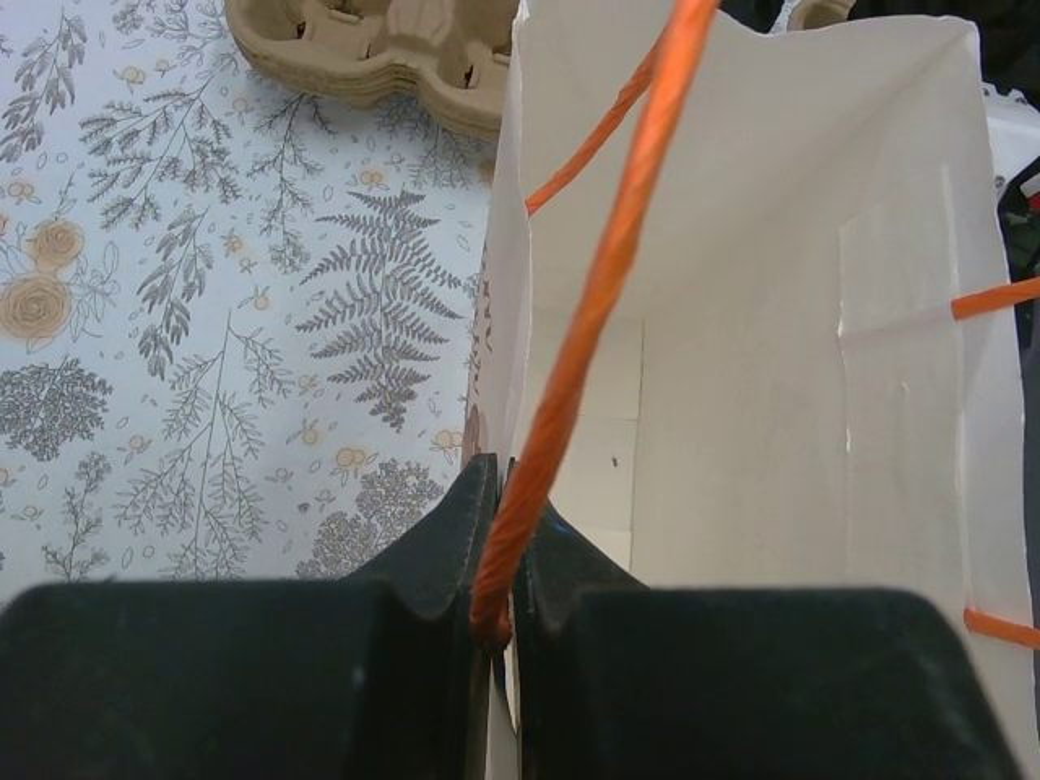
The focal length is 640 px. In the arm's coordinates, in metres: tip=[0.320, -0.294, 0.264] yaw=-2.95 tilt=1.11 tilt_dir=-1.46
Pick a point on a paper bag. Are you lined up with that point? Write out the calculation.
Paper bag: pixel (829, 439)
Going straight down, the gripper lands at: (501, 472)
Gap right in the picture ≈ 0.118 m
Gap up in the picture ≈ 0.018 m
Picture right, in the arm's axes = (cos(yaw), sin(yaw)) = (cos(-2.95), sin(-2.95)) = (-0.982, -0.190)
Picture up, in the arm's axes = (-sin(yaw), cos(yaw)) = (0.190, -0.982)
Move = gap right × picture right + gap up × picture up = 0.118 × (-0.982, -0.190) + 0.018 × (0.190, -0.982) = (-0.112, -0.040) m
New position = tip + move = (0.320, -0.294) + (-0.112, -0.040) = (0.208, -0.334) m
Length of the move = √((-0.112)² + (-0.040)²) = 0.119 m
Lined up (within 0.02 m)? 0.119 ≥ 0.02, so no
